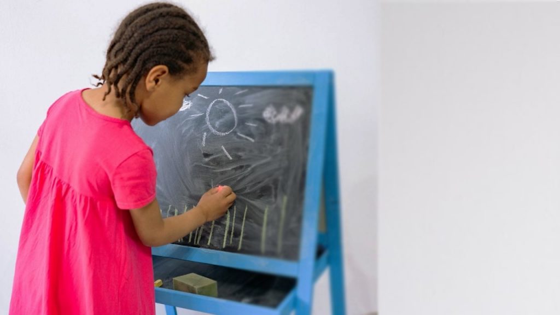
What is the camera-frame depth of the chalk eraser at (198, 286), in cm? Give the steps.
Edges: (172, 279), (217, 288)
True size across the view: about 9.6 cm
Size in pixels = sqrt((217 - 172)^2 + (288 - 279)^2) = 46 px
Focal length: about 550 px
Depth = focal length * true size / size in pixels = 550 * 9.6 / 46 = 114.8 cm
